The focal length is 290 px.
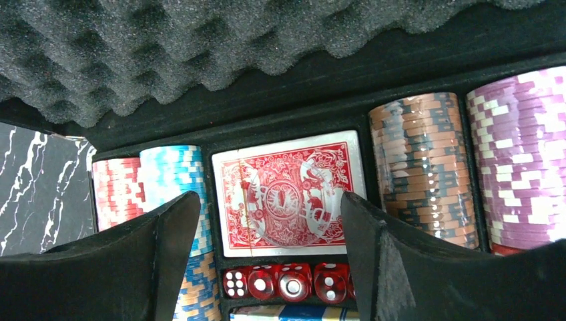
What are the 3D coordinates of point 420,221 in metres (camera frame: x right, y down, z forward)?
(0.057, 0.024, 0.121)

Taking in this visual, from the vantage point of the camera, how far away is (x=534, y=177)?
108 mm

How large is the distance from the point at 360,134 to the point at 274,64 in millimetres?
56

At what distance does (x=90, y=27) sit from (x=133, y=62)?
2.5 centimetres

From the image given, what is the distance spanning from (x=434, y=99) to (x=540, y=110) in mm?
36

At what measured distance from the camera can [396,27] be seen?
12.5 centimetres

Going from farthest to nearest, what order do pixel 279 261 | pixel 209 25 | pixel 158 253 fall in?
pixel 279 261, pixel 209 25, pixel 158 253

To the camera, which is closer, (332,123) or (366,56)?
(366,56)

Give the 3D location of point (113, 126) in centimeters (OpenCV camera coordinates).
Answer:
(-11.3, -2.5, 19.0)

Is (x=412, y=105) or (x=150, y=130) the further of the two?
(x=150, y=130)

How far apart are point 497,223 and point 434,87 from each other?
63 mm

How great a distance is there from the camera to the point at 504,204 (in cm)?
11.6

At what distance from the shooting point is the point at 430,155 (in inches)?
4.71

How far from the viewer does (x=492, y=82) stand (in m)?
0.116

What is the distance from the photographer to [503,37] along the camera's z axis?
0.115m

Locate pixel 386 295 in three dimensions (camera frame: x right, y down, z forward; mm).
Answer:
(30, 38, 84)

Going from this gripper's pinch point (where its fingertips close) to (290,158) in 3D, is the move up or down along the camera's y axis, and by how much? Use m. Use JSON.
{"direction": "up", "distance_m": 0.021}

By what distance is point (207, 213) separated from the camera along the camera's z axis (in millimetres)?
182

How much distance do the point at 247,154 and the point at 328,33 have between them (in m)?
0.081

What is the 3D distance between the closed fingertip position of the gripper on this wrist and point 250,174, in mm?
29

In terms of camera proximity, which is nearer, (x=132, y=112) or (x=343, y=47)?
(x=343, y=47)

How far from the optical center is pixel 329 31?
126 millimetres

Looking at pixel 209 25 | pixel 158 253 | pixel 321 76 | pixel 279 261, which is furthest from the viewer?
pixel 279 261

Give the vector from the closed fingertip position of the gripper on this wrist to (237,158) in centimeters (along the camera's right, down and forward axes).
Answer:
(-2.0, -2.1, 2.7)

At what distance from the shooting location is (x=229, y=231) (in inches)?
7.03

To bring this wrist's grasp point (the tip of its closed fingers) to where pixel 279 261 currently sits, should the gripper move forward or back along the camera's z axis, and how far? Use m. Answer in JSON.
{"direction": "forward", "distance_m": 0.022}

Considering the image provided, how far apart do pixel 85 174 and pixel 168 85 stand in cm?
16.8
